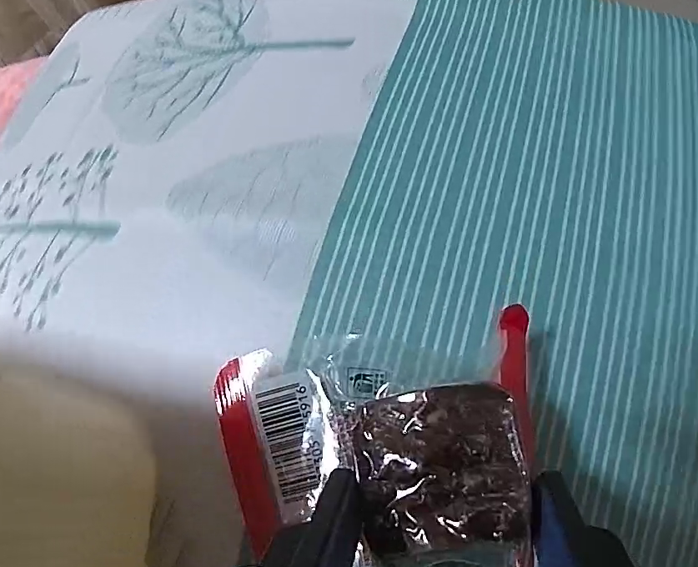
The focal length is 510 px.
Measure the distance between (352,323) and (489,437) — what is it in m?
0.06

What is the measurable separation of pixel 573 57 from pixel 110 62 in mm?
216

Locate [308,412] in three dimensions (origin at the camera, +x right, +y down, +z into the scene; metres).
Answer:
(-0.011, 0.032, 0.127)

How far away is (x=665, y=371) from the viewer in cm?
12.1

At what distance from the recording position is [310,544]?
8.2 centimetres

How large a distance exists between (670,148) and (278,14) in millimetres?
168

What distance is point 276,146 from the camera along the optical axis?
0.18 metres

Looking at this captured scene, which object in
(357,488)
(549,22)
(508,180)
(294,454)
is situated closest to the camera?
(357,488)

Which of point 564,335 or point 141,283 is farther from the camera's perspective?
point 141,283

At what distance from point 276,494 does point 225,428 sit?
24mm

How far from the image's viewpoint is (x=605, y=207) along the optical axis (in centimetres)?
14.2

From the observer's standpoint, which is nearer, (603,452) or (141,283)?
(603,452)

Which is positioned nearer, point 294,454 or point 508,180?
point 294,454

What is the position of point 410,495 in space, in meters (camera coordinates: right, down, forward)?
(0.012, 0.044, 0.101)

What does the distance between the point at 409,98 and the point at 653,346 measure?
11.4 cm

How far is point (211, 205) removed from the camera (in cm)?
17.4

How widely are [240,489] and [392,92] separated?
138 mm

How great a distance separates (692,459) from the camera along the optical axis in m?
0.11

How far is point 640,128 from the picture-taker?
14.9 cm

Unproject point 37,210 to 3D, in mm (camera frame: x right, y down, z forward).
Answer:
(-142, -37, 202)

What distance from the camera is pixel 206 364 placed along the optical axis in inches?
6.05

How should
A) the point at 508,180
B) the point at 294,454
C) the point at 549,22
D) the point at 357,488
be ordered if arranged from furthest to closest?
the point at 549,22 > the point at 508,180 > the point at 294,454 > the point at 357,488

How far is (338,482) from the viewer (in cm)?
10.2
